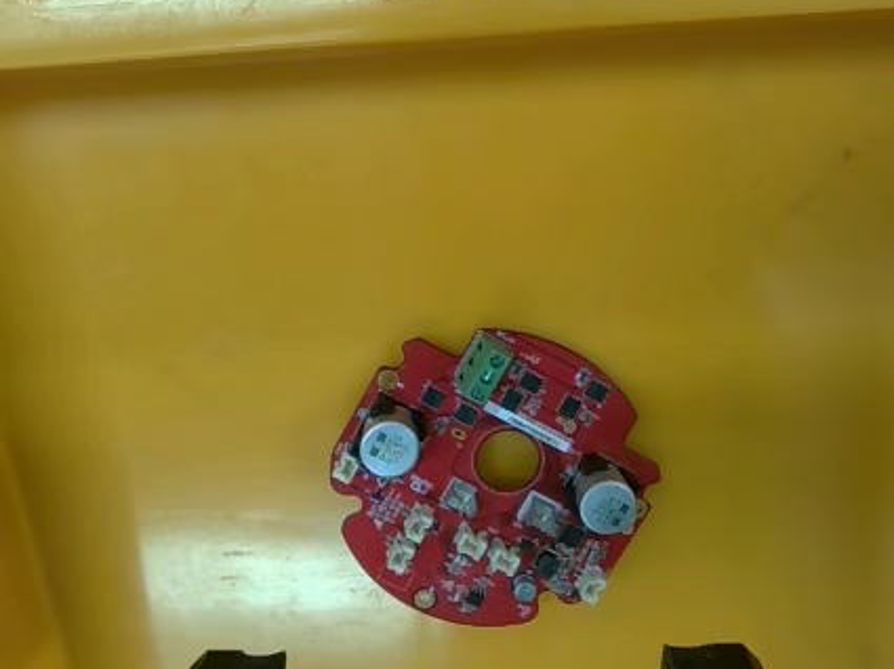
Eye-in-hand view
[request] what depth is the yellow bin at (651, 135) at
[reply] Around 21.7 centimeters.
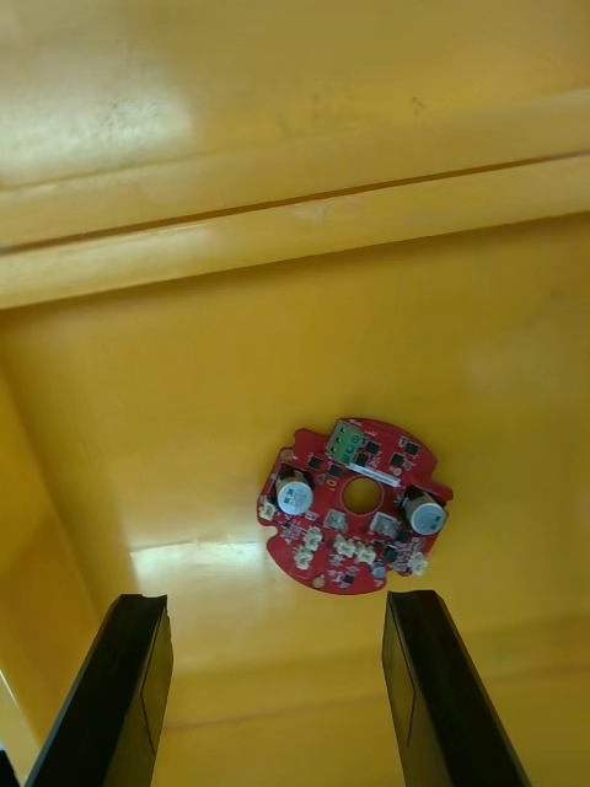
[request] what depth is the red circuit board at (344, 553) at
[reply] Around 22.7 centimeters.
